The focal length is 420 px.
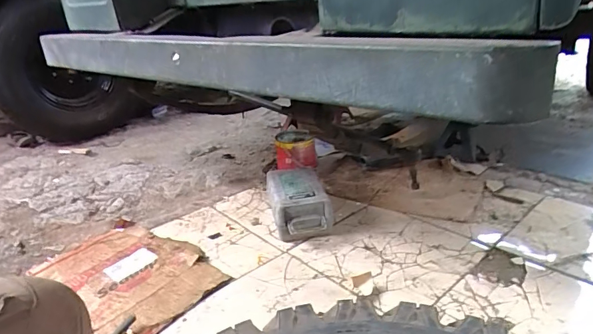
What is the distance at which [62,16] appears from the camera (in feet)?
4.15

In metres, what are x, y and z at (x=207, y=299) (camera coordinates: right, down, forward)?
(-0.208, 0.309, 0.976)

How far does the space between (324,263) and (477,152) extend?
74.0cm

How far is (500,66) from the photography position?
0.47m

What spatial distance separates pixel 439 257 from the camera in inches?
41.39

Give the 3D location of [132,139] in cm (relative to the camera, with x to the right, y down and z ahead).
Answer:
(-74.3, -12.5, 188.9)

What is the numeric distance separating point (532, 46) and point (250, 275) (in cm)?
80.2

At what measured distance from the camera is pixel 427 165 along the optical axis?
4.701ft

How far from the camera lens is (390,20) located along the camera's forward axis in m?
0.59

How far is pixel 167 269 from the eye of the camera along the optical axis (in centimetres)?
108.6

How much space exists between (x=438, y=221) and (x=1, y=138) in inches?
70.20

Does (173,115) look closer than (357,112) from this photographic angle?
No

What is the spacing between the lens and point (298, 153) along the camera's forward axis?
1.41 metres

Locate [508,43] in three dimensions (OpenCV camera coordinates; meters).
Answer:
(0.247, -0.143, 0.484)

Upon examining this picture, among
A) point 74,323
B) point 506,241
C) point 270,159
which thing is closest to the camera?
point 74,323

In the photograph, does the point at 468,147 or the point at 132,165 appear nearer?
the point at 468,147

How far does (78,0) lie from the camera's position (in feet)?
3.91

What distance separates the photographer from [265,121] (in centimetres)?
194.0

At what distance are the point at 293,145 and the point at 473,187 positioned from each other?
0.59 metres

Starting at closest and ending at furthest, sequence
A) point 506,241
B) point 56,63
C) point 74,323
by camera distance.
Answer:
point 74,323 → point 506,241 → point 56,63

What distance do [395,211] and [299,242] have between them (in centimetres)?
31.6

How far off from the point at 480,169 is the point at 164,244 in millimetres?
1017
